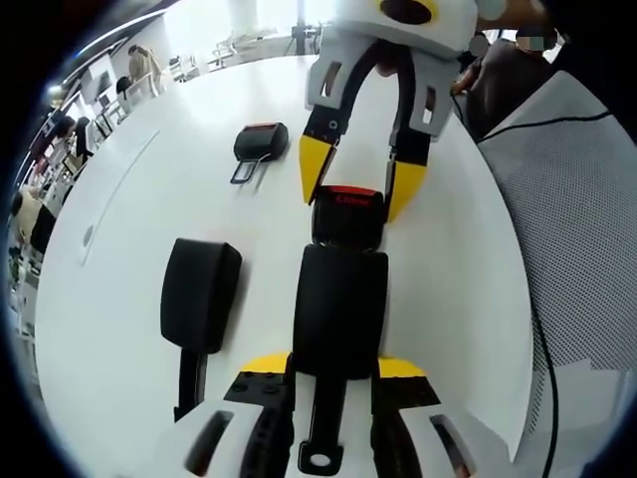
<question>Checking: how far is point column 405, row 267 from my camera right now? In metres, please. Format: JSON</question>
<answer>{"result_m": 0.144}</answer>
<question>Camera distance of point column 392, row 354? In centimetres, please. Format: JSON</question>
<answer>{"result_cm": 12.0}</answer>
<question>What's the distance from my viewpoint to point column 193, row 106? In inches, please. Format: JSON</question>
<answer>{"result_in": 10.5}</answer>
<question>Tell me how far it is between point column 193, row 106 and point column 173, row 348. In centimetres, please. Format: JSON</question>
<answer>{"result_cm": 41.8}</answer>
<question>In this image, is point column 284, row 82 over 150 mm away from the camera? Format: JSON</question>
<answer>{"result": true}</answer>
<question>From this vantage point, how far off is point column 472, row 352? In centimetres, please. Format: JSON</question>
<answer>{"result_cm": 11.8}</answer>
